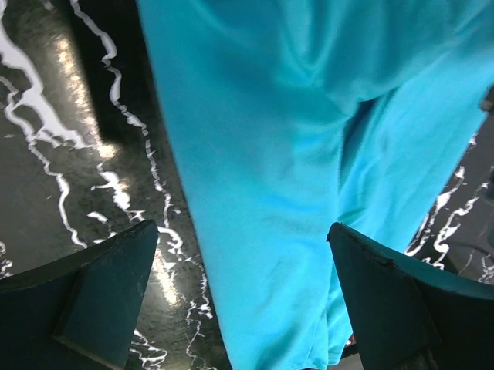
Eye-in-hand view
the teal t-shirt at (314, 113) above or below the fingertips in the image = Above
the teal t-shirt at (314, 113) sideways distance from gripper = Right by 1.4 inches
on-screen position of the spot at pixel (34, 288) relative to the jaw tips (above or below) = Below
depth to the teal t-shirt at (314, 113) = 6.1 inches
